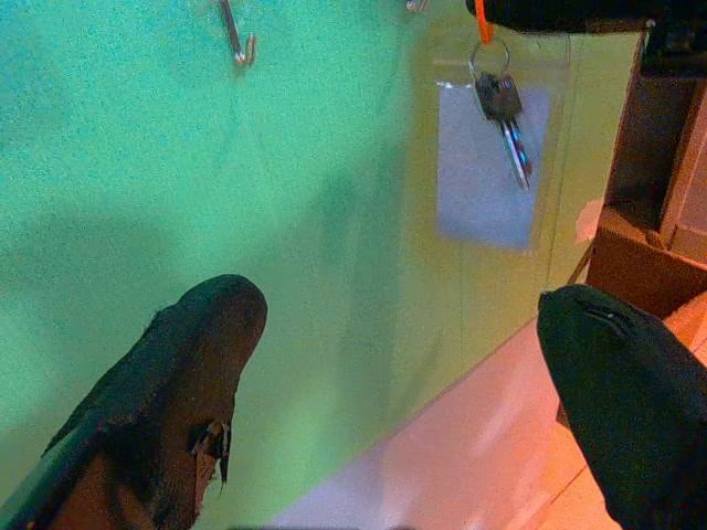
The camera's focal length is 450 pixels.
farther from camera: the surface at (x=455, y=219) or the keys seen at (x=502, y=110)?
The surface at (x=455, y=219).
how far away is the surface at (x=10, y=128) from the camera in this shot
~12.8 centimetres.
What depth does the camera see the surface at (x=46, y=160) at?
~13.6 centimetres.
